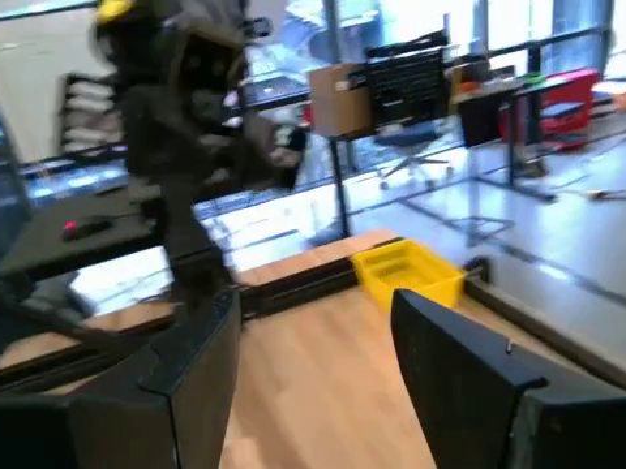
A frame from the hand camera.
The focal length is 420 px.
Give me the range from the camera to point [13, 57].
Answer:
Approx. 245 cm
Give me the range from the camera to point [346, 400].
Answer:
Approx. 50 cm
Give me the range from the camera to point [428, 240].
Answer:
Approx. 274 cm
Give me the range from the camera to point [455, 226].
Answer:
Approx. 288 cm
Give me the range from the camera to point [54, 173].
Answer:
Approx. 269 cm
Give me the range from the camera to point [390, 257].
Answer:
Approx. 73 cm
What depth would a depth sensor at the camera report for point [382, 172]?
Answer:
Approx. 371 cm
